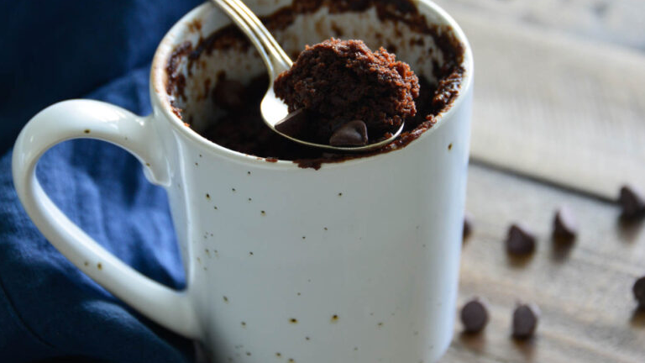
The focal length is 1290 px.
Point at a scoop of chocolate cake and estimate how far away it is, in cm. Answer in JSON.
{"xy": [348, 90], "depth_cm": 32.9}
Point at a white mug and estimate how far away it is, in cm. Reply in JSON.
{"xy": [284, 225], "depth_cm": 32.0}
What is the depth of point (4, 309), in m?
0.36
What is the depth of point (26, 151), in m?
0.33
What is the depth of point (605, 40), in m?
0.49
